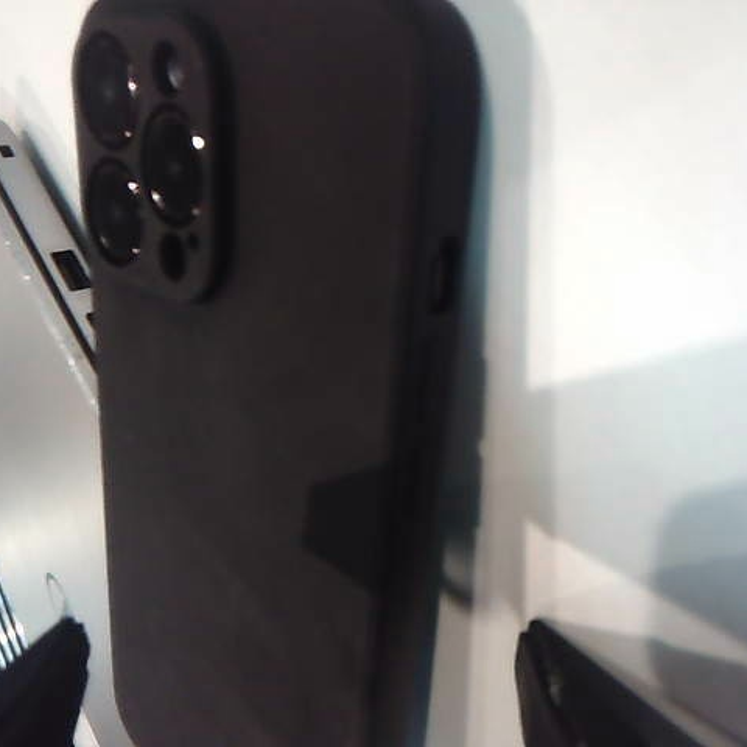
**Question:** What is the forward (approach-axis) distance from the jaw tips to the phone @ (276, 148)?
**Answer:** 31 millimetres

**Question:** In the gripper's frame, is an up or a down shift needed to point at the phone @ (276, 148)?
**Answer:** up

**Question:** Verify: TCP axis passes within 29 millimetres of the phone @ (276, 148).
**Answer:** no

